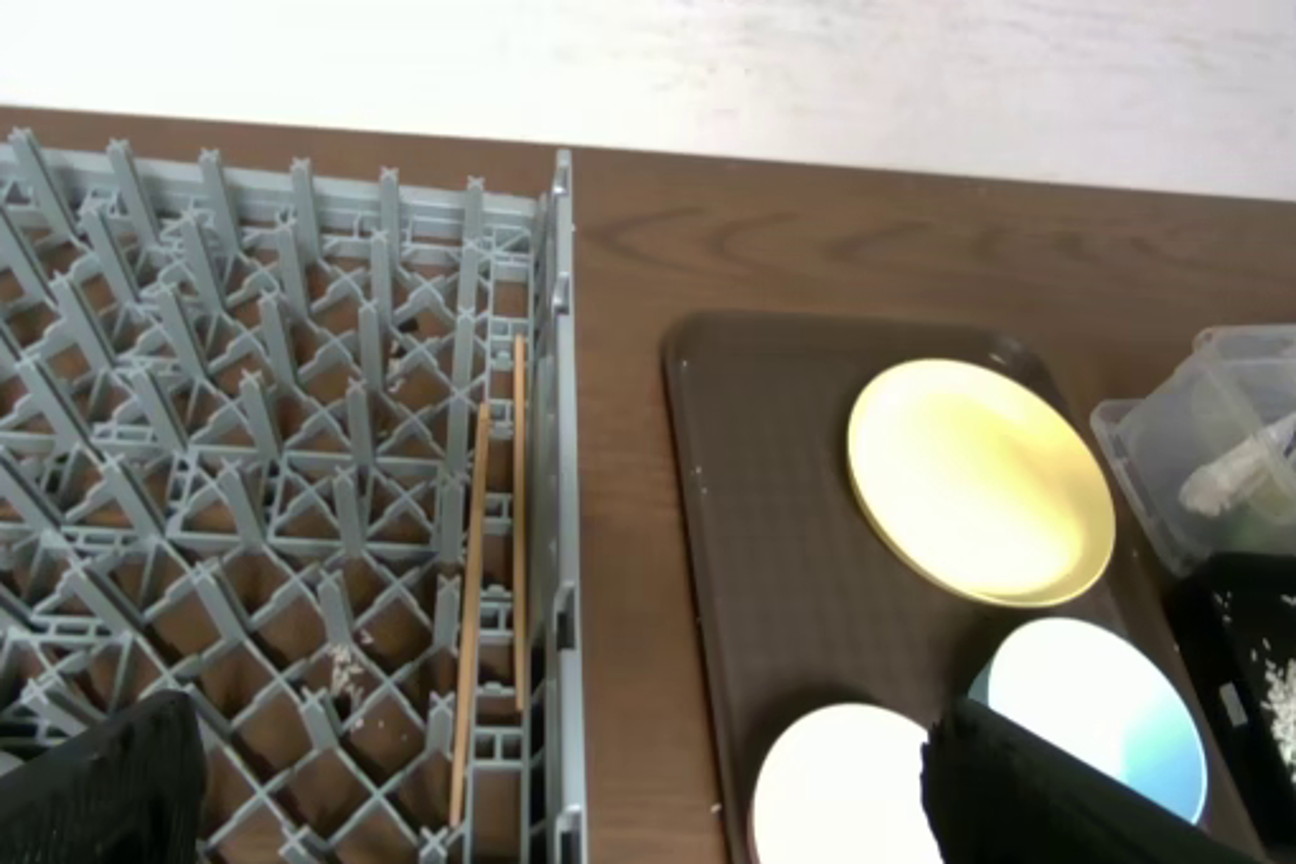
**Question:** Suppose the yellow plate seen at [982, 494] gets nudged to the left in the picture; would it end up more centred?
**Answer:** yes

**Question:** To shove the yellow plate seen at [982, 494] toward the middle of the image, which side of it do you press on, left or right?
**Answer:** right

